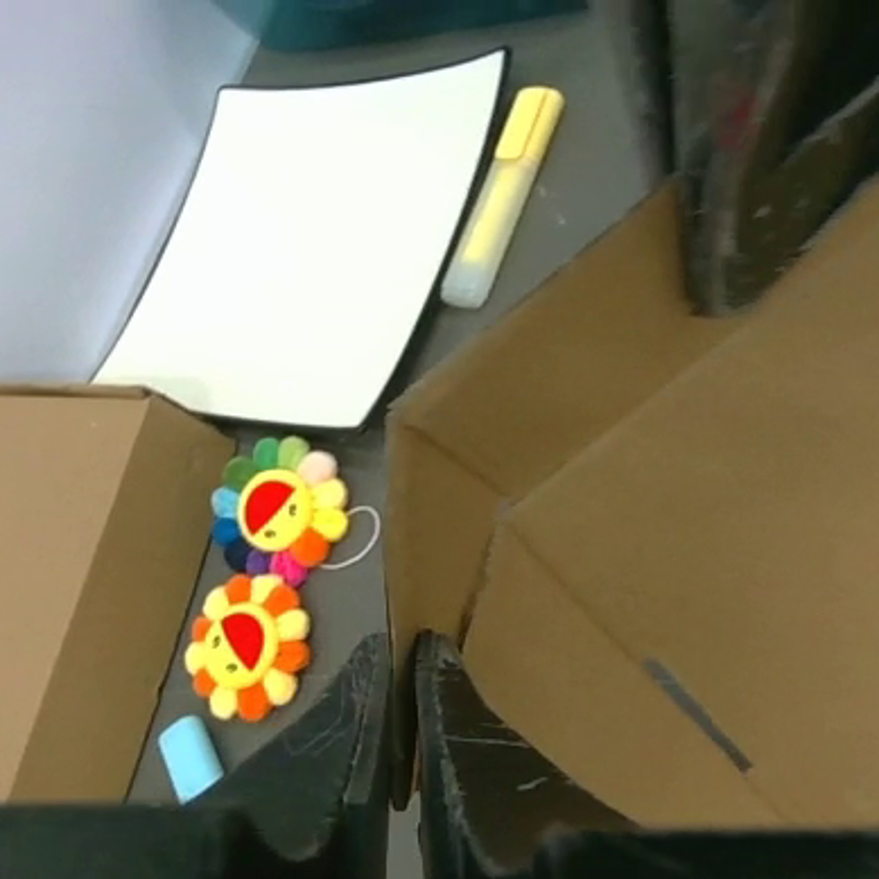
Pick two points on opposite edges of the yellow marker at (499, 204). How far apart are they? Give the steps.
True size ≈ 11.8 cm
Edges: (460, 307), (545, 86)
Size in the image = √((545 - 460)² + (307 - 86)²) = 237 px
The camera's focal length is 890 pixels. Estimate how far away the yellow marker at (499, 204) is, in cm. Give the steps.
Distance = focal length · true size / size in the image = 890 · 11.8 / 237 = 44.3 cm
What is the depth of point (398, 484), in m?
0.136
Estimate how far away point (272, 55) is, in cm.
58.5
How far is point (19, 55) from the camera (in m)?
0.521
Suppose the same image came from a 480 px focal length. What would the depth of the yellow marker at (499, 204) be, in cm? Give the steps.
Distance = focal length · true size / size in the image = 480 · 11.8 / 237 = 23.9 cm
